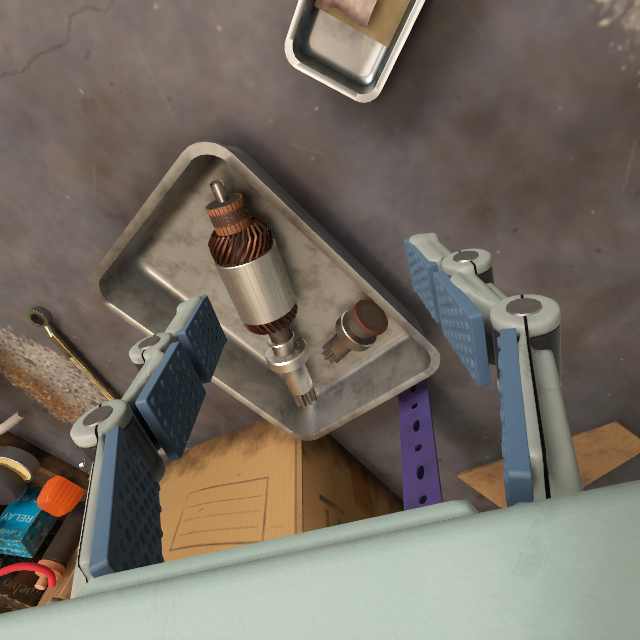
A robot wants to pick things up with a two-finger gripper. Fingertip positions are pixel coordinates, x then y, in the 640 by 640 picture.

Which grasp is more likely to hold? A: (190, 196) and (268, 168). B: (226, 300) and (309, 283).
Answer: B

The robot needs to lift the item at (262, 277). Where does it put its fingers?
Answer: [[214, 263], [291, 246]]

